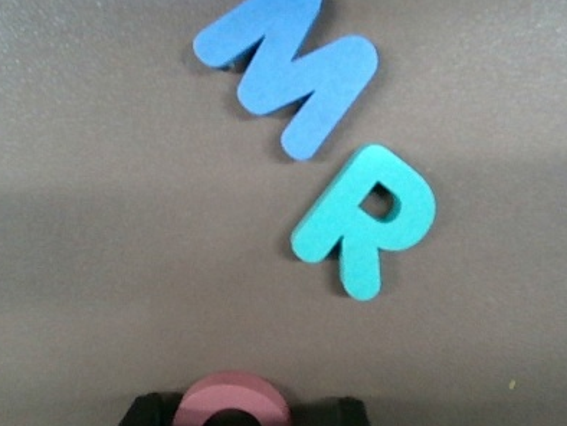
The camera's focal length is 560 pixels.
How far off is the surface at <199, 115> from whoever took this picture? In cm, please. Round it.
14

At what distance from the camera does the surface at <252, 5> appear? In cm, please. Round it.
13

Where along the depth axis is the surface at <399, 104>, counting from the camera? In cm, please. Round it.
14

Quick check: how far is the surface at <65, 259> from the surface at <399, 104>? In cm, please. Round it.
9

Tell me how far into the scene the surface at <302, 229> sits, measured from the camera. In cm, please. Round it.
14

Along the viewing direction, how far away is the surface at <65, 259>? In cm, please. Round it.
15

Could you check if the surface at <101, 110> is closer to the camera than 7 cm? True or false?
False.

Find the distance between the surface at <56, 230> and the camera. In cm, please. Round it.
14

